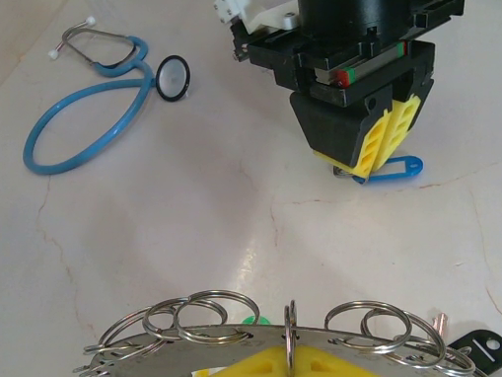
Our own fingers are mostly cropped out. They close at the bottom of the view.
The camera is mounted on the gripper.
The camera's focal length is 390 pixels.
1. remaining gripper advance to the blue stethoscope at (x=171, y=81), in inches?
approx. 14.1 in
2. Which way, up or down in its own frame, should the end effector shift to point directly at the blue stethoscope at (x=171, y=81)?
up
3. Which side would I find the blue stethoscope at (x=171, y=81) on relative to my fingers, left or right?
left
